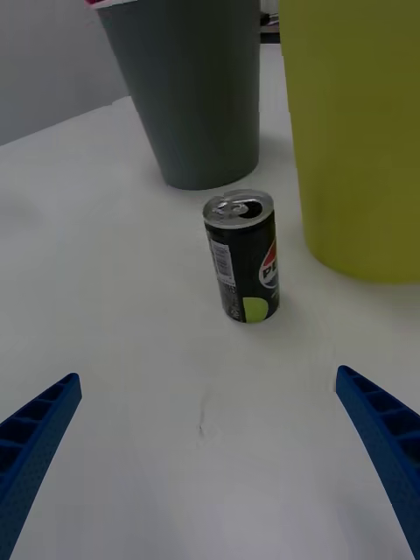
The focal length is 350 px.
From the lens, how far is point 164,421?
24.2cm

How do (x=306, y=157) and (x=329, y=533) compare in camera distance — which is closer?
(x=329, y=533)

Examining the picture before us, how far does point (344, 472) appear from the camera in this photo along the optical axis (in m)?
0.203

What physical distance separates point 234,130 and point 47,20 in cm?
69.2

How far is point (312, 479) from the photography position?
0.202 metres

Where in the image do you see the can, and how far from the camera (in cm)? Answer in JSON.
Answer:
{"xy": [243, 257], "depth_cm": 25.0}

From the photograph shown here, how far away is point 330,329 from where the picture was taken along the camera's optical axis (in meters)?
0.283

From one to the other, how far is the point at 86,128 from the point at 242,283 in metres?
0.763

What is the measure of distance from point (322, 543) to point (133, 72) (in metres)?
0.474

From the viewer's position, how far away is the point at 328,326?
0.285 metres

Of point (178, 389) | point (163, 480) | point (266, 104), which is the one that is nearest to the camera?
point (163, 480)

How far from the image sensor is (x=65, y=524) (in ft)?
0.657

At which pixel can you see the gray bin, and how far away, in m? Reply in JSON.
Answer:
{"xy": [187, 87], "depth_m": 0.397}

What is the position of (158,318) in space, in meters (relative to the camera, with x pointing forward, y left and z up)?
(0.320, 0.044, -0.034)

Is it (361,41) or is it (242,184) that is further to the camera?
(242,184)

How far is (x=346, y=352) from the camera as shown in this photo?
264 millimetres

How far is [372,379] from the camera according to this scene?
24.4 centimetres

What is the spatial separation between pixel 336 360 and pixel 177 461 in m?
0.136

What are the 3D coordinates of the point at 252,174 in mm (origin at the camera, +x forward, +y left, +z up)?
(502, -67, 158)
